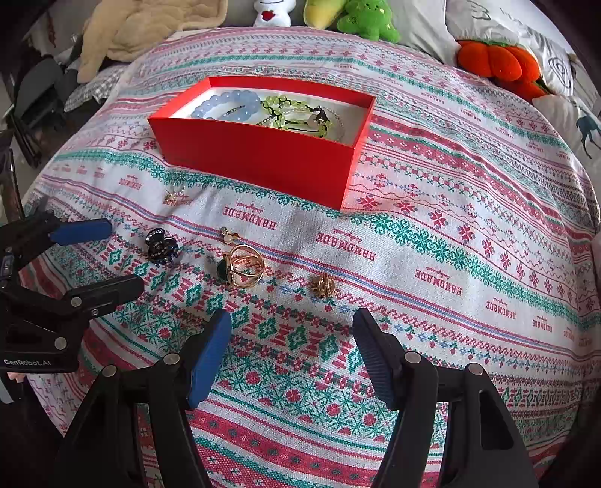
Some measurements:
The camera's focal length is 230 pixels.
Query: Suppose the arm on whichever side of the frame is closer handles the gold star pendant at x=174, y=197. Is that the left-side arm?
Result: yes
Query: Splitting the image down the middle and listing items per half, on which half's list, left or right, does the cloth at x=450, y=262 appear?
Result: right
